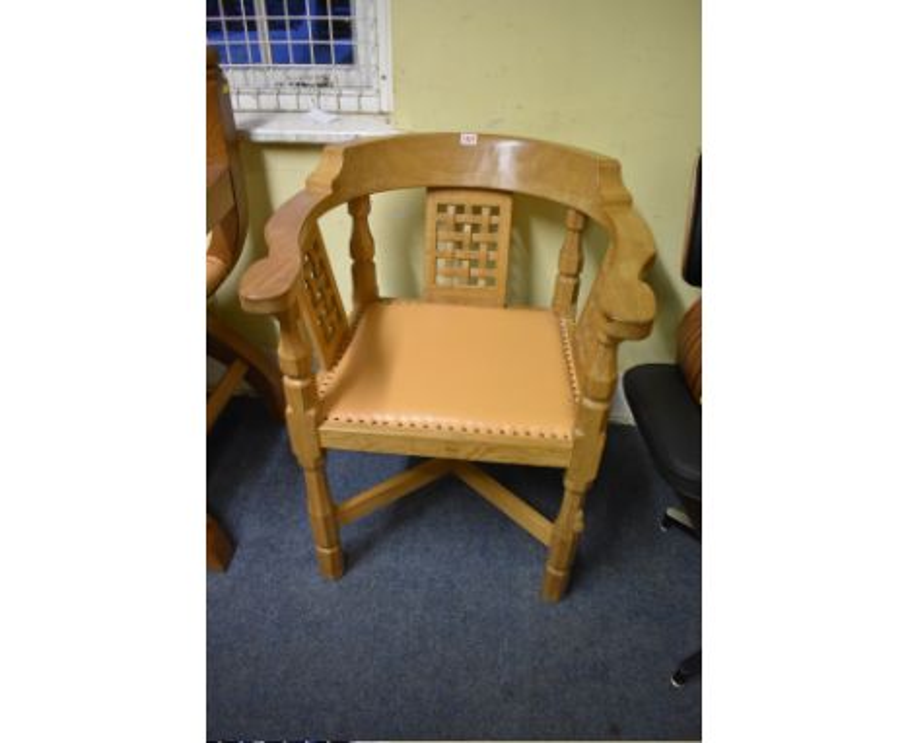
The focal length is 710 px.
A straight line from the upholstered seat cushion at (x=455, y=370) to the turned wooden spindle at (x=308, y=438) would be 0.28 metres long.
distance from the spot at pixel (x=467, y=172) to the spot at pixel (x=362, y=6) is roughly 0.39 metres
The estimated depth of the upholstered seat cushion at (x=455, y=370) from the camera is 1.27 metres.
From the lens, the spot at pixel (x=321, y=508) is about 1.31 metres away.
The camera sees the spot at pixel (x=506, y=360) at a depth of 1.30 metres.
The range from the camera to the turned wooden spindle at (x=308, y=438) is 1.20 metres.
The distance between the camera and the spot at pixel (x=362, y=6) comes out to 1.41 metres.
